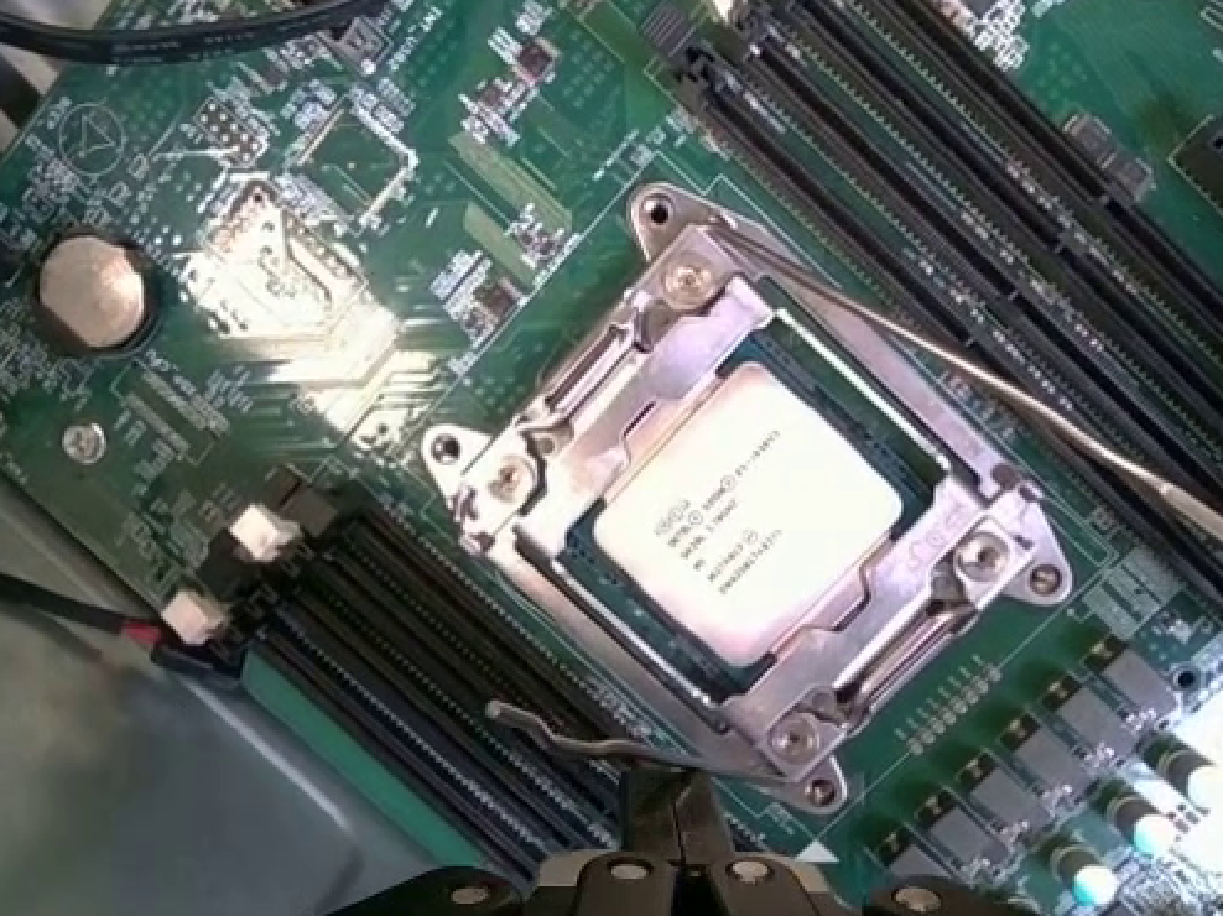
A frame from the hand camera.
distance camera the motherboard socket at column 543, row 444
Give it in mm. 173 millimeters
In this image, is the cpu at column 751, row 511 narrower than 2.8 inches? Yep
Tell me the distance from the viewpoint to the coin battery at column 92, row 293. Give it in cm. 17.3 centimeters
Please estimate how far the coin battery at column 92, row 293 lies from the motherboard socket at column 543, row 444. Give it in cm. 8.5 centimeters
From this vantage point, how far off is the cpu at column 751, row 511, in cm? 16.6 centimeters
